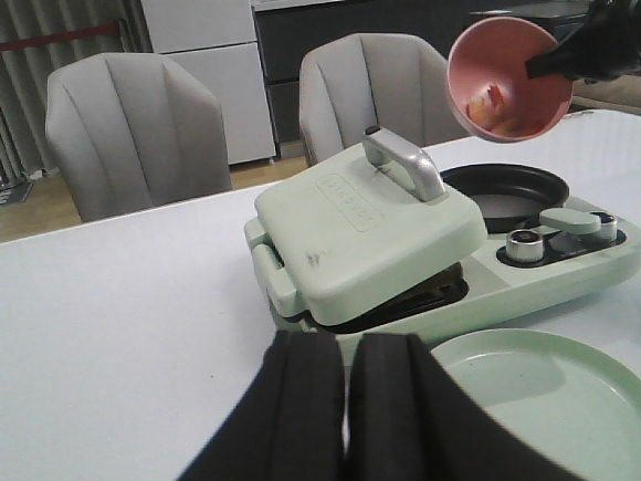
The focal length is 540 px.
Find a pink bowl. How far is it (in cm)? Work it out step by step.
Location: (490, 54)
Opposite edges: (447, 79), (569, 79)
Span in pixels = 569 − 447 = 122 px
Physical span ≈ 12.1 cm
Depth = focal length × physical span / span in pixels = 540 × 12.1 / 122 = 53.6 cm
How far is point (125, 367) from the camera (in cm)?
52.2
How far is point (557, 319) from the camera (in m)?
0.521
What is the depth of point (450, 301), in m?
0.462
